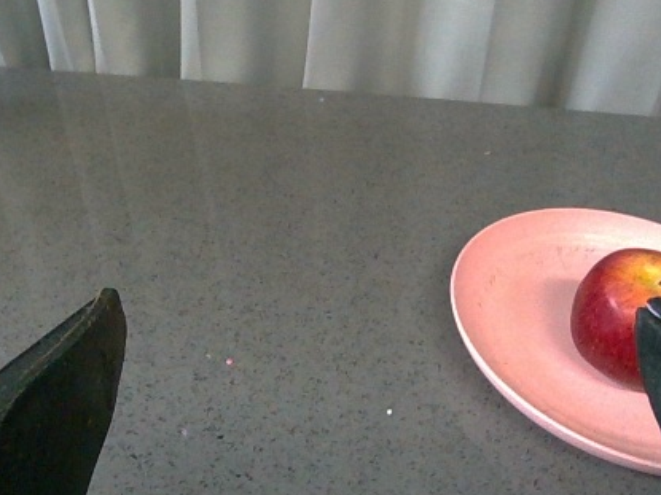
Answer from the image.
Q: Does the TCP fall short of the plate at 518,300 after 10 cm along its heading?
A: Yes.
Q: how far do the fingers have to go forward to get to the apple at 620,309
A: 0.199 m.
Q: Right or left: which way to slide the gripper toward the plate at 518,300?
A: Right.
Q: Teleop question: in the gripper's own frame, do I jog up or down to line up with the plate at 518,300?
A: Down.
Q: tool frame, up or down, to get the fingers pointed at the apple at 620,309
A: Down.
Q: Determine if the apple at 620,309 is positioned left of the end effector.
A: No.
